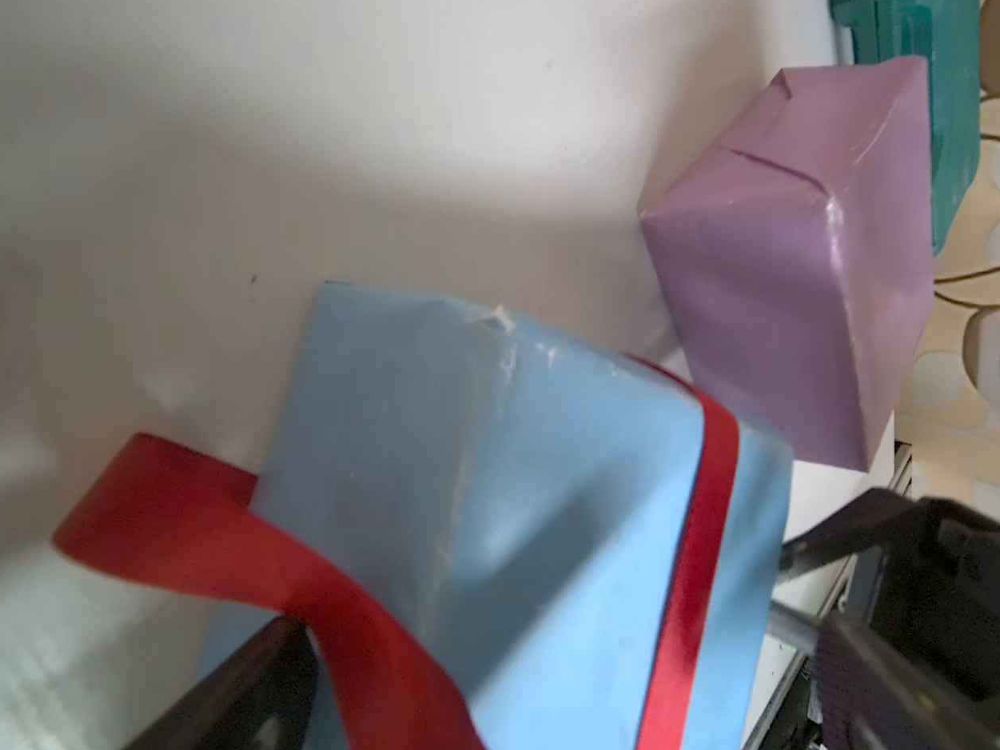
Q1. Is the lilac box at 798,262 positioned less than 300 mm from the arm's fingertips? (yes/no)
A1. yes

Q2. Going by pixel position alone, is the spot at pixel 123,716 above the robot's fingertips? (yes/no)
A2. no

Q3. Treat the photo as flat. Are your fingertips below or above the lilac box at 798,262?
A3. below

